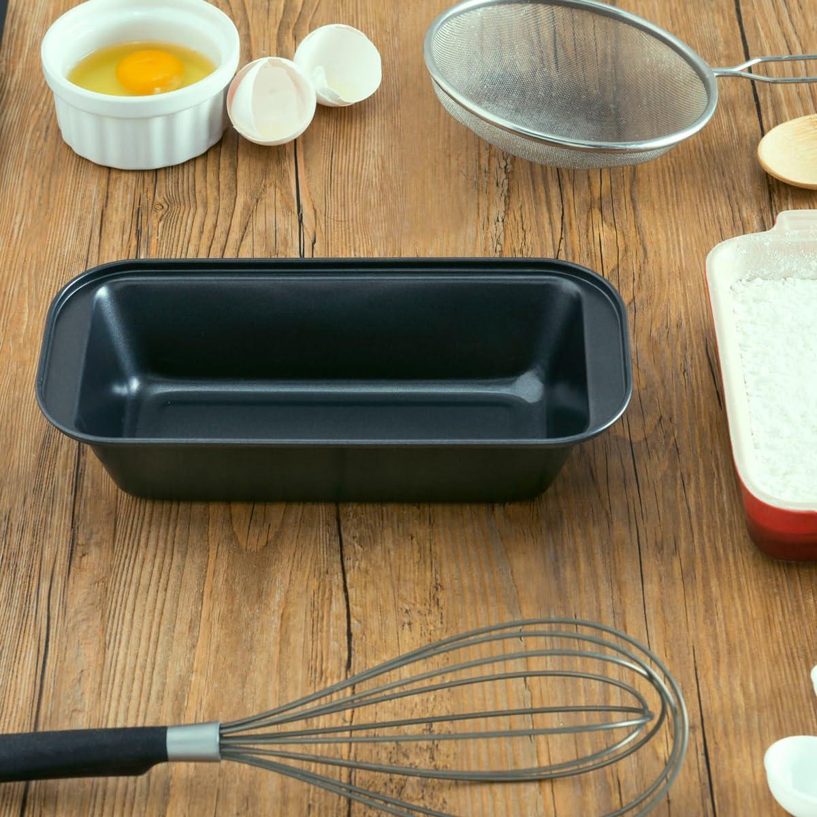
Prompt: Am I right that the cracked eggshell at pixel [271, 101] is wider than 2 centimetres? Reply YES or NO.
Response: YES

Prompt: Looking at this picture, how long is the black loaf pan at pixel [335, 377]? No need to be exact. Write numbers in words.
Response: twenty-six centimetres

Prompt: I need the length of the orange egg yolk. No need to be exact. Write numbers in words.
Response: three centimetres

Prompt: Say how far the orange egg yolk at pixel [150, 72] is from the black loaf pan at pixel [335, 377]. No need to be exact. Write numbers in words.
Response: eighteen centimetres

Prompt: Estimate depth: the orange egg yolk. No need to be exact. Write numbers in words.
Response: seventy-three centimetres

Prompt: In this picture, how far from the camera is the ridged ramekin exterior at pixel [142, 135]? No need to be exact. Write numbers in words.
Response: seventy-two centimetres

